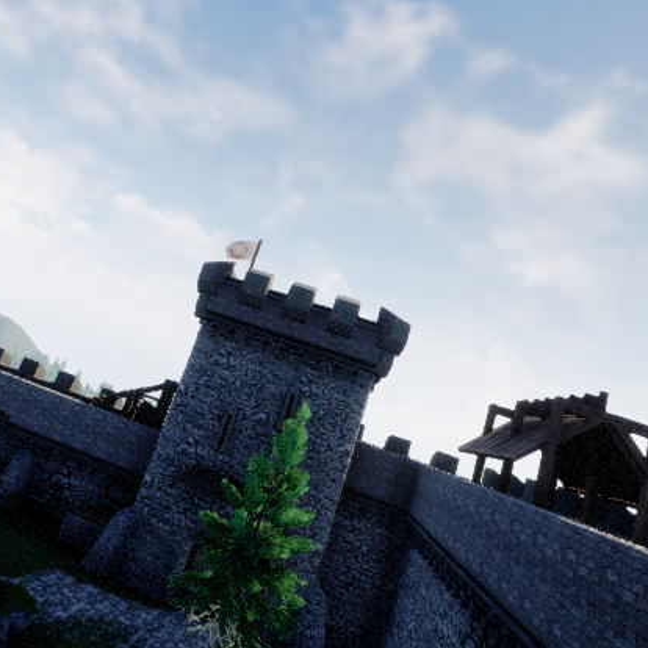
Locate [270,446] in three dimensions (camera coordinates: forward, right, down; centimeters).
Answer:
(2647, -302, 643)

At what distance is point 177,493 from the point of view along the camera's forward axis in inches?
1019

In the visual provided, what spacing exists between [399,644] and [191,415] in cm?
1414

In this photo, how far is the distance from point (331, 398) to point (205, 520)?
10342 mm

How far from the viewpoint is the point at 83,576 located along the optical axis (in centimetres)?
2332

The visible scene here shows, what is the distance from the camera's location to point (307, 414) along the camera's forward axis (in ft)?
62.8

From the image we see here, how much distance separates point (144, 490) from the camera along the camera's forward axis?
2585 centimetres

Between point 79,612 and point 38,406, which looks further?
point 38,406

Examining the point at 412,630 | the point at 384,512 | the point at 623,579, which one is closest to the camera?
the point at 623,579

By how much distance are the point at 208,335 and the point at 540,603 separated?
64.2 feet

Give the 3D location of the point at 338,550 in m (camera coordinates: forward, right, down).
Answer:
(28.44, 0.53, 12.25)

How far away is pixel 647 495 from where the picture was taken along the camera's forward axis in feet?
53.2

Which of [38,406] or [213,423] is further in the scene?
[38,406]

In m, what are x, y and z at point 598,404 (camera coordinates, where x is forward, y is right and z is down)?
(16.92, 8.26, 2.46)

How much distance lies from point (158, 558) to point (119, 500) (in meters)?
5.65

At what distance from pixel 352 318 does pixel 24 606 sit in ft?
60.3

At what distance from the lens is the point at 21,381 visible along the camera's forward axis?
97.4ft

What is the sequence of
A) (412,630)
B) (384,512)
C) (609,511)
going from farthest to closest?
1. (384,512)
2. (412,630)
3. (609,511)

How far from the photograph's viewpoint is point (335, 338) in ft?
89.0

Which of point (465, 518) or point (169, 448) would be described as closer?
point (465, 518)

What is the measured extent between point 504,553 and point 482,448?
211 inches

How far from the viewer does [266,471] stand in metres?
19.5

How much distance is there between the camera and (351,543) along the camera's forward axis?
28522mm
